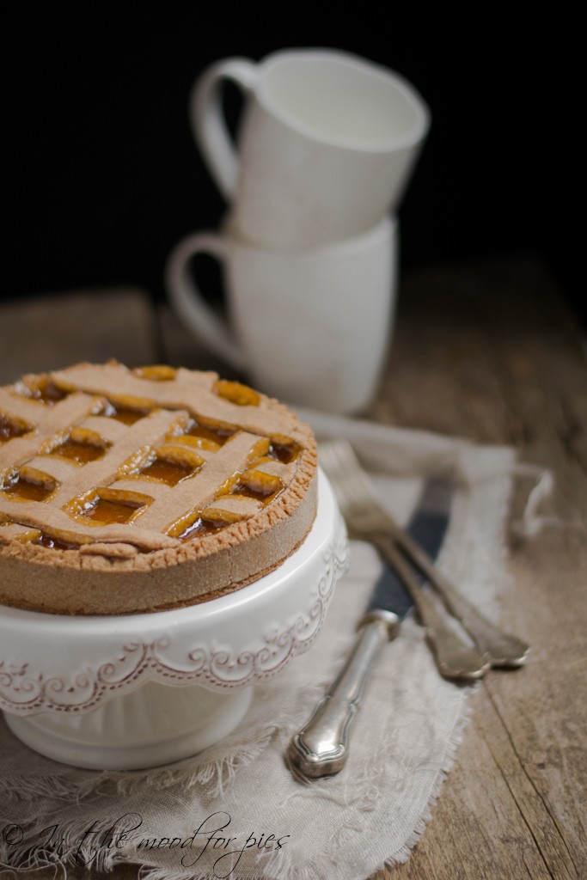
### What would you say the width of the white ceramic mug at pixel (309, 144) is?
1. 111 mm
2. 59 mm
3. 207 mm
1.

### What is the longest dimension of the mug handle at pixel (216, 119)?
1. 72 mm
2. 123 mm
1.

